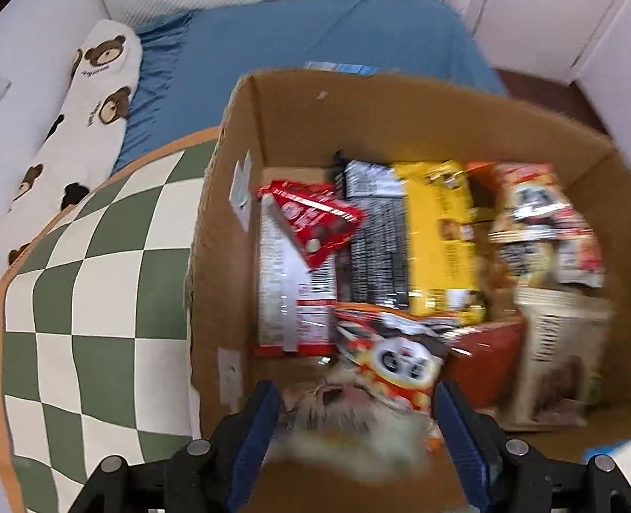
1. camera to the blurred white-orange packet at <394, 369> distance pls
0.177 m
2. camera to the surface at <573, 264> distance pls
0.187 m
3. camera to the checkered mat at <88, 280> distance pls
0.250 m
4. camera to the surface at <252, 175> distance pls
0.221 m
